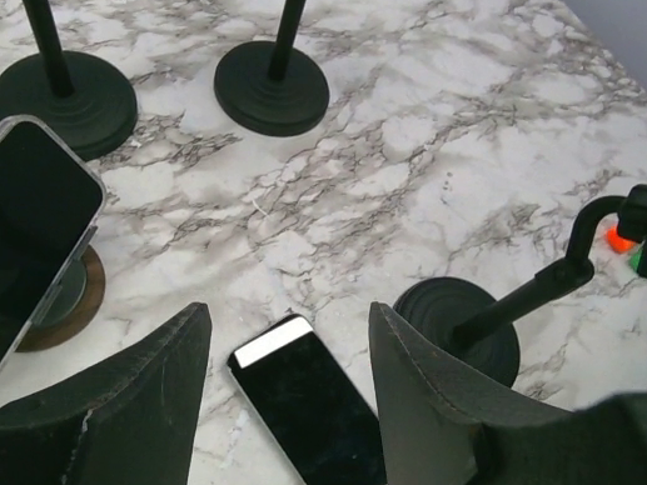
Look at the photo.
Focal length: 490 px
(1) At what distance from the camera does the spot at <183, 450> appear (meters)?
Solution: 0.114 m
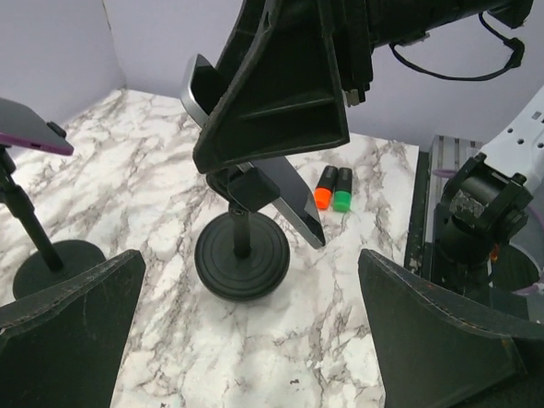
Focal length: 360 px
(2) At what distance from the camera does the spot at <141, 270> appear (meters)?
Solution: 0.148 m
